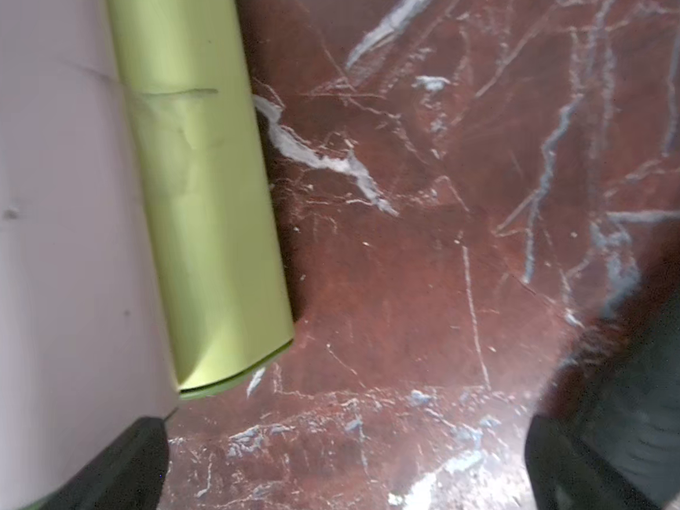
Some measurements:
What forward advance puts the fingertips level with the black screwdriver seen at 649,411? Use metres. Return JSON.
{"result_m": 0.022}

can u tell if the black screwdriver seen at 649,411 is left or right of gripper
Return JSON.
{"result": "right"}

